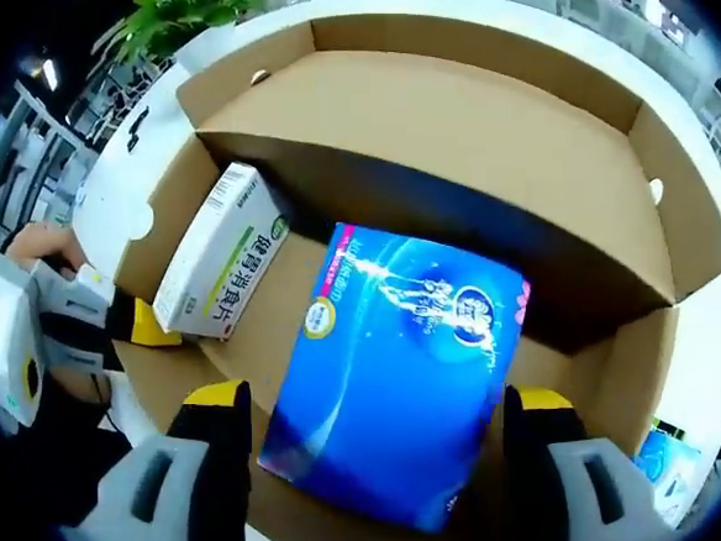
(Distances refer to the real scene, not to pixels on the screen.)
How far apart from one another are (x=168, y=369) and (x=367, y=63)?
0.860 feet

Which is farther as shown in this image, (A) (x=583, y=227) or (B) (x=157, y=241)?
(B) (x=157, y=241)

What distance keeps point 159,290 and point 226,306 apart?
2.07 inches

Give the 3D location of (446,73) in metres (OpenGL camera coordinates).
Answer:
(0.060, 0.138, -0.136)

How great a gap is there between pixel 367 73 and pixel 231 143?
0.341 ft

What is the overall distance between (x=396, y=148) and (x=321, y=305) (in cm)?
7.6

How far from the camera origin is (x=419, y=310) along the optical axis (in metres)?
0.104

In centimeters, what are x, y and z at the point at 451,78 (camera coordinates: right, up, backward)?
(6.0, 12.9, -13.2)

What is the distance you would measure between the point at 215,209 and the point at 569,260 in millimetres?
192

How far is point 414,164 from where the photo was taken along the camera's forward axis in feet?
0.302

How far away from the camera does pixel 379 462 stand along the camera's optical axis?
0.088 meters

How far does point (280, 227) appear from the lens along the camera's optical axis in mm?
187

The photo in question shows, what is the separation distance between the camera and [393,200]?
0.119 metres

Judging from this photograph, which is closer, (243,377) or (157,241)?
(157,241)

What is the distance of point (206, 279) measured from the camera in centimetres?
14.6

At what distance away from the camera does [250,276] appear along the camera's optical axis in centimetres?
18.1

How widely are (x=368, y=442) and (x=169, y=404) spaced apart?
0.361ft

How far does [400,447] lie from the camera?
8.8 cm

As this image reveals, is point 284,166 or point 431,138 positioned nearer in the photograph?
point 431,138

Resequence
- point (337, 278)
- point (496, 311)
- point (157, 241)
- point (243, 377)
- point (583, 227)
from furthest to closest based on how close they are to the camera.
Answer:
point (243, 377), point (157, 241), point (337, 278), point (496, 311), point (583, 227)

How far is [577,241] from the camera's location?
7.0cm

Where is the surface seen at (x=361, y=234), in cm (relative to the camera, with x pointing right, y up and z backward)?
(0.0, 1.7, -12.1)

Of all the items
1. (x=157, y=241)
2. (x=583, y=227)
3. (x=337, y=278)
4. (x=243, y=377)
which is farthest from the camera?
(x=243, y=377)
